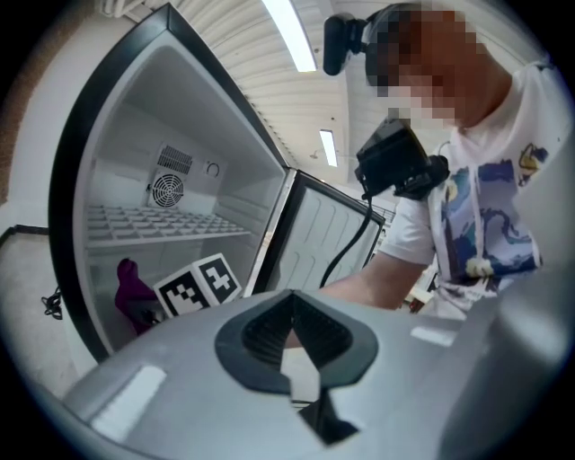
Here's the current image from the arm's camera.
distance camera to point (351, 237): 0.431 m
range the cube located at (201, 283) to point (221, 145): 0.276 m
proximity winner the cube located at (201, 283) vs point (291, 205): the cube located at (201, 283)
